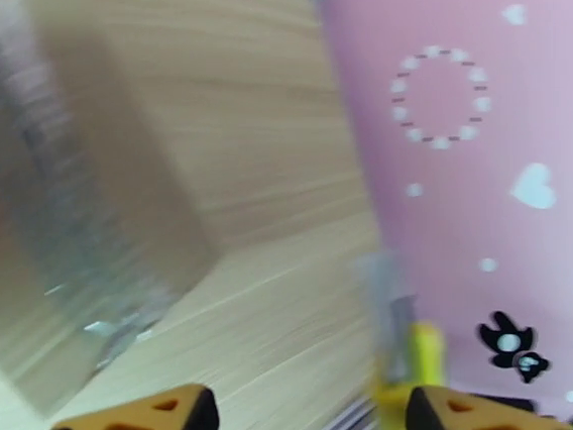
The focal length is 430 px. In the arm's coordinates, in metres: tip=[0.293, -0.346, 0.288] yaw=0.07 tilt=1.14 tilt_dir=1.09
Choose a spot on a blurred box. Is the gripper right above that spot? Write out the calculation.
Blurred box: at (111, 133)
Spot straight below the gripper: (40, 350)
Gap right in the picture ≈ -0.020 m (measured parallel to the ground, though from here the point appears right of the landing spot)
Gap up in the picture ≈ 0.109 m
Picture right, in the arm's axes = (cos(yaw), sin(yaw)) = (cos(0.07), sin(0.07)) = (0.998, 0.070)
Picture up, in the arm's axes = (-sin(yaw), cos(yaw)) = (-0.070, 0.998)
Move = gap right * picture right + gap up * picture up = -0.020 * (0.998, 0.070) + 0.109 * (-0.070, 0.998) = (-0.028, 0.107) m
Target = tip + move = (0.293, -0.346) + (-0.028, 0.107) = (0.265, -0.239) m
Distance to move = sqrt((-0.028)^2 + 0.107^2) = 0.111 m
Lined up (within 0.02 m)? 0.111 >= 0.02, so no
